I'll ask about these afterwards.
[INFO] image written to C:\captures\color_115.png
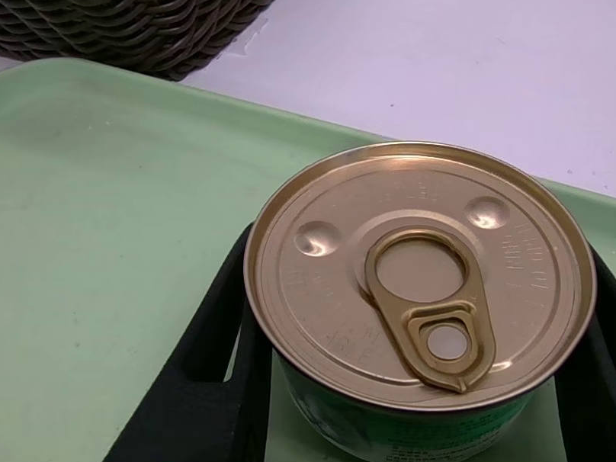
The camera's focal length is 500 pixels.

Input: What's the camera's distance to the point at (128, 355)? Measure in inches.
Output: 5.5 inches
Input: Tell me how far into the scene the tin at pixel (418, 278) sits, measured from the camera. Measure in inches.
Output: 3.8 inches
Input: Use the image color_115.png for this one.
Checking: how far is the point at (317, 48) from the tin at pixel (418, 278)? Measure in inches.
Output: 6.1 inches
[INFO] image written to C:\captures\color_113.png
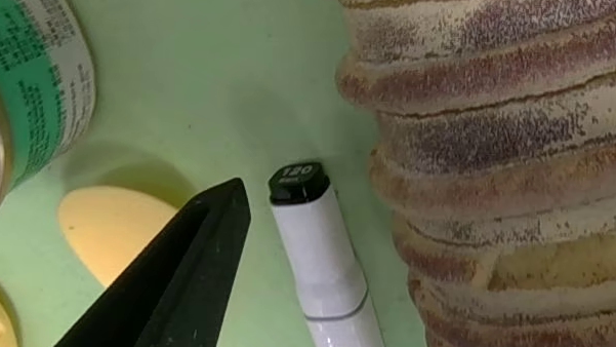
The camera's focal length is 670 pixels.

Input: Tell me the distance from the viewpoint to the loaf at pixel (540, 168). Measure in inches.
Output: 3.9 inches
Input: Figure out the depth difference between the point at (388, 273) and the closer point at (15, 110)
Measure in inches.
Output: 1.4 inches
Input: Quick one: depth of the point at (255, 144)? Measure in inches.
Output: 6.9 inches
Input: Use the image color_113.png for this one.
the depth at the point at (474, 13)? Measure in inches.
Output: 3.6 inches
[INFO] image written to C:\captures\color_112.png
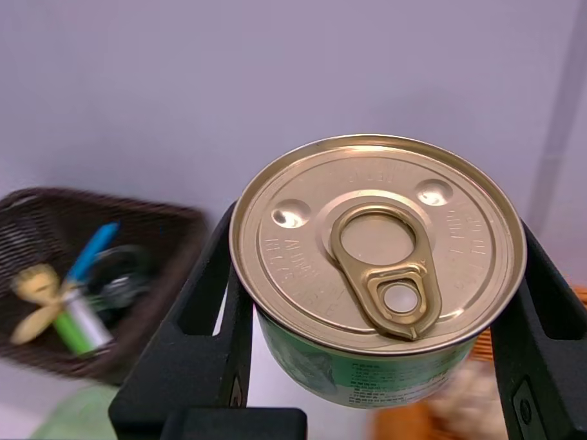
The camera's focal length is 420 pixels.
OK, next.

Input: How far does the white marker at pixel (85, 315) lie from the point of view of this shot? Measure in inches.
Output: 18.1 inches
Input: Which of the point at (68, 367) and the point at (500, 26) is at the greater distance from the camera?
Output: the point at (68, 367)
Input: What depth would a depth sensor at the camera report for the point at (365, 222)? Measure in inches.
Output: 4.1 inches
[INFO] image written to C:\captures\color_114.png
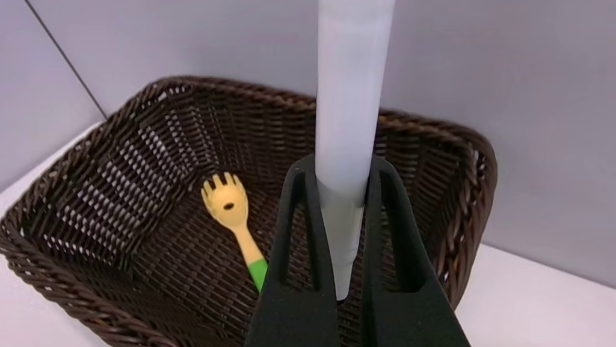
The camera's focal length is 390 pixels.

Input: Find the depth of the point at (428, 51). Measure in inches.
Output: 8.8 inches
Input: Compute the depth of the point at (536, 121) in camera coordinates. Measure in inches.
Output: 8.4 inches
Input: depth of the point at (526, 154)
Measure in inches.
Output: 9.1 inches
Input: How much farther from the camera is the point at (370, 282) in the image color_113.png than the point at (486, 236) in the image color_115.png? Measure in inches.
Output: 3.2 inches
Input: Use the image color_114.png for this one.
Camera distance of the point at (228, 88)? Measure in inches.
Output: 12.2 inches
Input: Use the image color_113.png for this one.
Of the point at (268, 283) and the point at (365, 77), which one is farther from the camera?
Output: the point at (268, 283)
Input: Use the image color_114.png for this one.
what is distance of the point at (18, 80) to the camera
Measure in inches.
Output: 17.0 inches
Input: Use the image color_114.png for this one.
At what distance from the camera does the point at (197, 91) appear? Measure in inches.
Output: 13.0 inches
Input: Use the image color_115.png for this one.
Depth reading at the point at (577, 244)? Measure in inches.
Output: 3.8 inches
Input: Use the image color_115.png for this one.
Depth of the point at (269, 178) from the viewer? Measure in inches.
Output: 6.8 inches
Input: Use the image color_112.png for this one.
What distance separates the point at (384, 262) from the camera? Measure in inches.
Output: 3.8 inches
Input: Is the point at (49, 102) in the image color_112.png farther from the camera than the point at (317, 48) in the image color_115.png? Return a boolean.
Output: true
